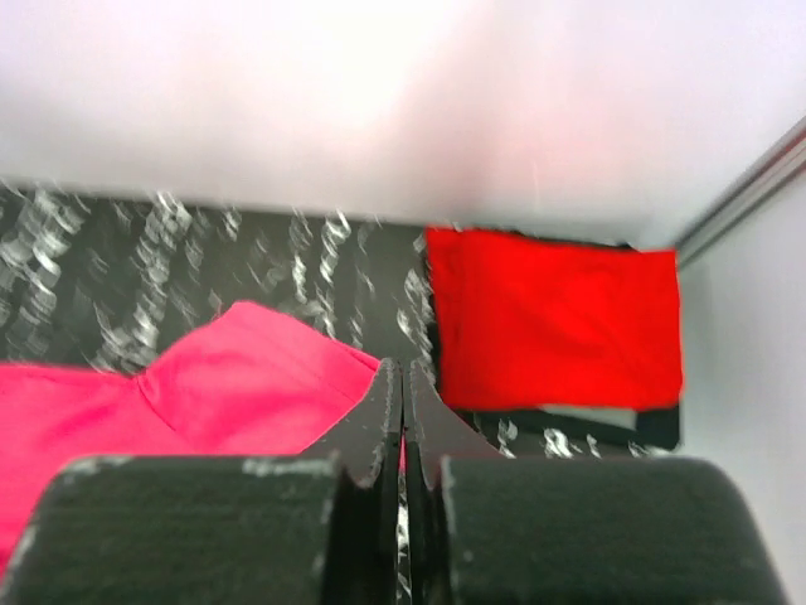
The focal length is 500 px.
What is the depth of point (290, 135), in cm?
49.4
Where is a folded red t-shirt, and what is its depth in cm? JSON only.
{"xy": [548, 315], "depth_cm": 49.7}
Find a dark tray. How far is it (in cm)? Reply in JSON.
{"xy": [573, 422], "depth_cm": 51.9}
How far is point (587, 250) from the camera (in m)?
0.53
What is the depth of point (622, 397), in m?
0.47
